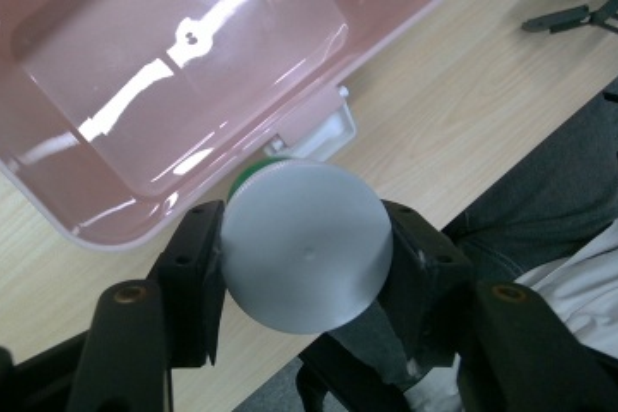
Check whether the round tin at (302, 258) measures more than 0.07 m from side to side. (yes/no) no
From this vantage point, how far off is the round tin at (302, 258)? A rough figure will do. 0.08 m
